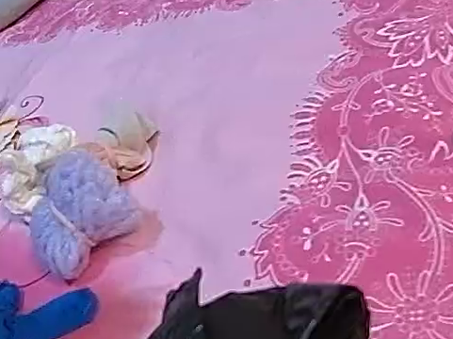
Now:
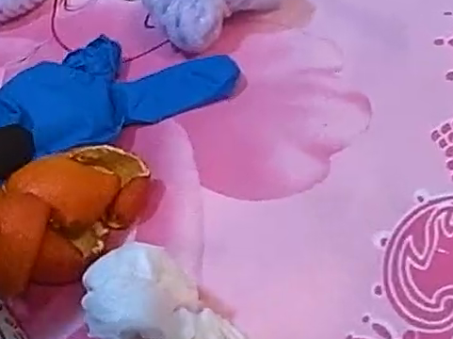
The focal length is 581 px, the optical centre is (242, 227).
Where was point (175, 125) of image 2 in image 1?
out of view
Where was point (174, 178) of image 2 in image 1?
out of view
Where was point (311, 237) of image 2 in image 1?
out of view
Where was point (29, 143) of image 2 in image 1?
out of view
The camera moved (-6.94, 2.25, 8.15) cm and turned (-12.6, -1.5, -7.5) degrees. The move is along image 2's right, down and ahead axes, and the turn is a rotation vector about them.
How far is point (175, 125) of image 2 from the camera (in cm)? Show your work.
In image 1: out of view, so can't triangulate
Depth by eye ~ 23.1 cm
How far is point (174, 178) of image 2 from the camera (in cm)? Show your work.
In image 1: out of view, so can't triangulate
Depth by eye ~ 21.6 cm
